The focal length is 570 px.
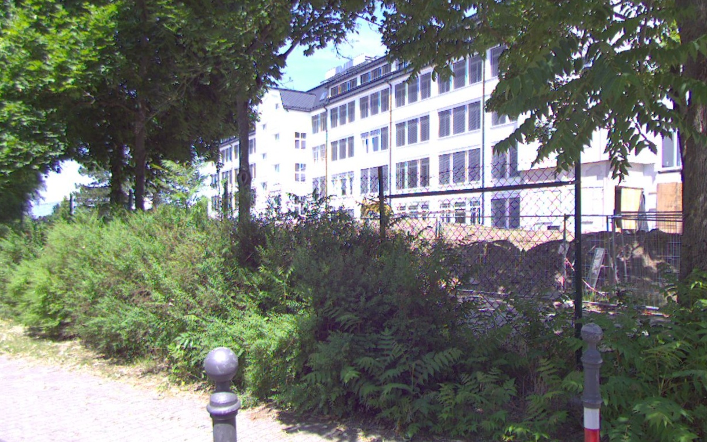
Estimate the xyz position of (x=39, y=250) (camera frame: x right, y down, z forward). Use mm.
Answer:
(-4363, 388, 7843)

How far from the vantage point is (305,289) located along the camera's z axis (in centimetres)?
499

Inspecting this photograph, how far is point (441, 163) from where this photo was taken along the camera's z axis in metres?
52.6

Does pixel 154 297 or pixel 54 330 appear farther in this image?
pixel 54 330

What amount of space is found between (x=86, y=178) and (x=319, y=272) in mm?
69525

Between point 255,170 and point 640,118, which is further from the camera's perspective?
point 255,170

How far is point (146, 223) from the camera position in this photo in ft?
22.9

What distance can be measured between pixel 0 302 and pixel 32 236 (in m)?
1.32

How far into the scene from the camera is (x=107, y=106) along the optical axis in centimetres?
1254

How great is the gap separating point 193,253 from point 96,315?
1.33 meters

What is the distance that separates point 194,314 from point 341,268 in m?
1.43

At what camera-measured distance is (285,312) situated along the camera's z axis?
17.1 feet

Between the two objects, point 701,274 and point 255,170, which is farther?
point 255,170

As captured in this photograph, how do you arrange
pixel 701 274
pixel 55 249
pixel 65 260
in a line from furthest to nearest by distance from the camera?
1. pixel 55 249
2. pixel 65 260
3. pixel 701 274

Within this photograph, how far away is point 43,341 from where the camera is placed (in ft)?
23.8

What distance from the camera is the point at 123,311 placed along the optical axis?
5.75 meters

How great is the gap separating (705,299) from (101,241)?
621 cm

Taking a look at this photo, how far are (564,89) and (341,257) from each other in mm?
2299

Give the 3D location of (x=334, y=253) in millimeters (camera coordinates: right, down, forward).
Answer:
(-196, 309, 5663)

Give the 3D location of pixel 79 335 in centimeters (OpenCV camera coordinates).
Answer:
(-354, 142, 724)

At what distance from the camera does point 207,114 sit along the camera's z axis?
15.0 meters

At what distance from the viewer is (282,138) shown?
7229 centimetres

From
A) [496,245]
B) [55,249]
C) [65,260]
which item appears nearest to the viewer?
[65,260]
